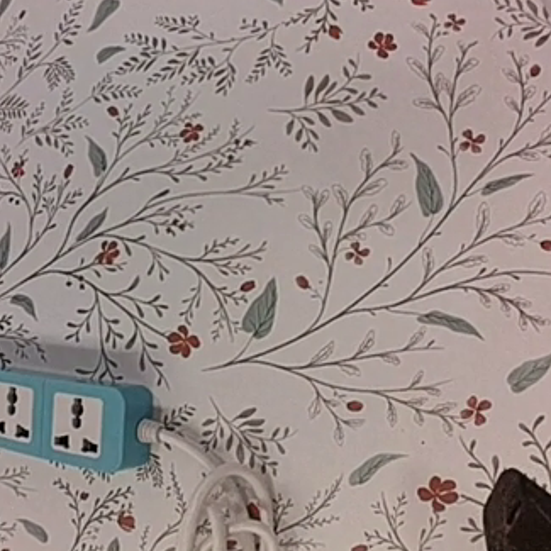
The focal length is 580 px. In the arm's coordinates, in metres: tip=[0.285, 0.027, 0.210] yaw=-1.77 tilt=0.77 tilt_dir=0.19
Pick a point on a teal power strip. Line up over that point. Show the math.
Teal power strip: pixel (70, 421)
Where the gripper would land: (379, 420)
Gap right in the image ≈ -0.165 m
Gap up in the image ≈ -0.001 m
Image right, in the arm's axes = (cos(yaw), sin(yaw)) = (cos(-1.77), sin(-1.77)) = (-0.198, -0.980)
Image up, in the arm's axes = (-sin(yaw), cos(yaw)) = (0.980, -0.198)
Move = gap right · image right + gap up · image up = -0.165 · (-0.198, -0.980) + (-0.001) · (0.980, -0.198) = (0.032, 0.162) m
Target = tip + move = (0.285, 0.027) + (0.032, 0.162) = (0.317, 0.189) m
Distance to move = √(0.032² + 0.162²) = 0.165 m
Lined up already (within 0.02 m)? 0.165 ≥ 0.02, so no
